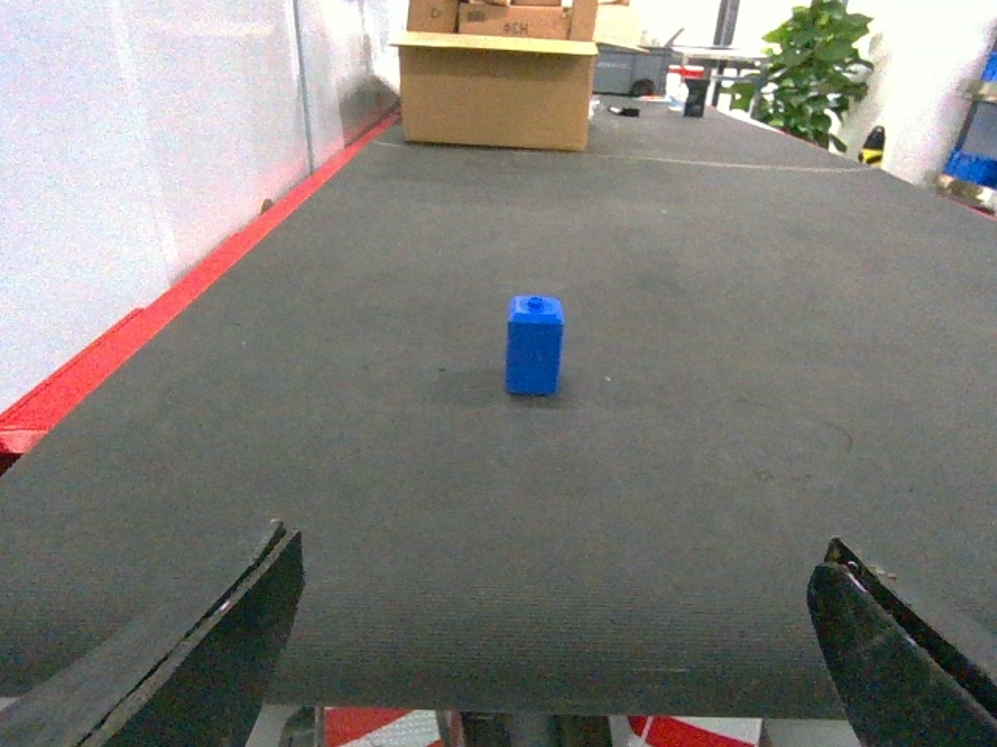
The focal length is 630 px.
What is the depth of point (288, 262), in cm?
81.4
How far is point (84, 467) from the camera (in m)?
0.44
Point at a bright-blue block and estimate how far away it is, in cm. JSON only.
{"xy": [531, 350], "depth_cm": 52.9}
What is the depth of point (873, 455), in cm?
49.6
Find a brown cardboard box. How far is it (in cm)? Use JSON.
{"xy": [441, 24], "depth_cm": 151.7}
